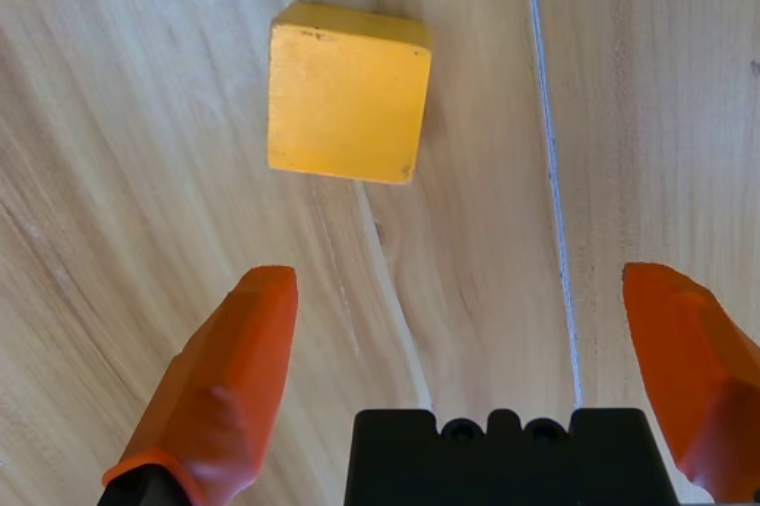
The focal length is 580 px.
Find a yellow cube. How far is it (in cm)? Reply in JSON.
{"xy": [350, 70], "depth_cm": 14.3}
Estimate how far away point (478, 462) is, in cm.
7.5
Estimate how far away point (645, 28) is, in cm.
18.2
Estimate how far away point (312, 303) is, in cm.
22.3
